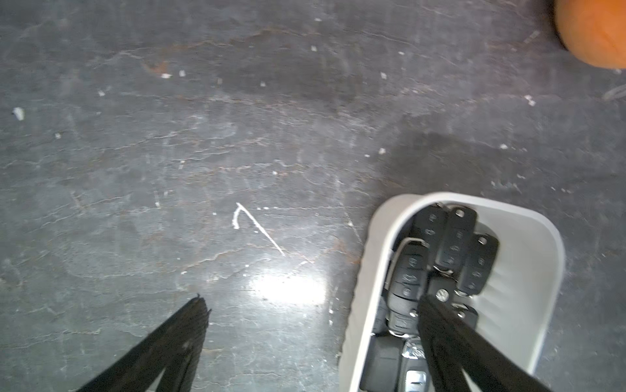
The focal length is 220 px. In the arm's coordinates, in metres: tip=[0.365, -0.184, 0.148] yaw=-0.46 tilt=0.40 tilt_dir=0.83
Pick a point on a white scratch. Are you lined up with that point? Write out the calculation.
White scratch: pixel (240, 207)
Where the gripper would land: (297, 228)
Error right in the image: about -0.058 m
Error up in the image: about 0.022 m
Image right, in the arm's axes = (cos(yaw), sin(yaw)) = (cos(-0.46), sin(-0.46)) = (0.896, -0.444)
Image up, in the arm's axes = (-sin(yaw), cos(yaw)) = (0.444, 0.896)
Move = error right * image right + error up * image up = -0.058 * (0.896, -0.444) + 0.022 * (0.444, 0.896) = (-0.042, 0.045) m
Target = tip + move = (0.365, -0.184) + (-0.042, 0.045) = (0.323, -0.139) m
Distance to move = sqrt((-0.042)^2 + 0.045^2) = 0.062 m
Lined up (within 0.02 m)? 0.062 >= 0.02, so no
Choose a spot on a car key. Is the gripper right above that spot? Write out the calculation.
Car key: pixel (479, 260)
Where the gripper would land: (297, 228)
Error right in the image: about 0.189 m
Error up in the image: about -0.034 m
Image right, in the arm's axes = (cos(yaw), sin(yaw)) = (cos(-0.46), sin(-0.46)) = (0.896, -0.444)
Image up, in the arm's axes = (-sin(yaw), cos(yaw)) = (0.444, 0.896)
Move = error right * image right + error up * image up = 0.189 * (0.896, -0.444) + (-0.034) * (0.444, 0.896) = (0.154, -0.114) m
Target = tip + move = (0.365, -0.184) + (0.154, -0.114) = (0.519, -0.298) m
Distance to move = sqrt(0.154^2 + (-0.114)^2) = 0.192 m
Lined up (within 0.02 m)? 0.192 >= 0.02, so no
